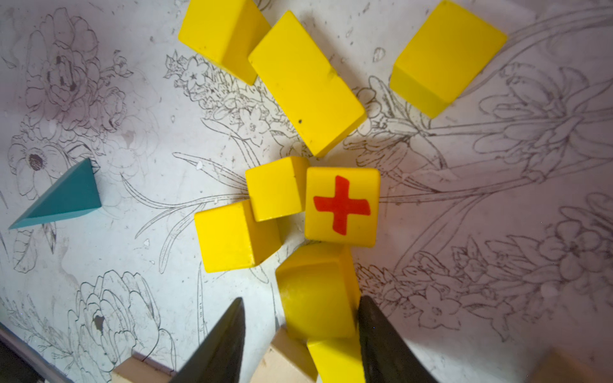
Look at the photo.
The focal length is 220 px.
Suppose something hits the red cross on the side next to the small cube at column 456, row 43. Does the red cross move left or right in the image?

left

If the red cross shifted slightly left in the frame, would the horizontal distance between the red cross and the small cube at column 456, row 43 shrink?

no

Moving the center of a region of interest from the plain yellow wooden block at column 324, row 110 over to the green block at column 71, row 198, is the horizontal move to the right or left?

left

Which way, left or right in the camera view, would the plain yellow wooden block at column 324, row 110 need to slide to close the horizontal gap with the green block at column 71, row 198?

left

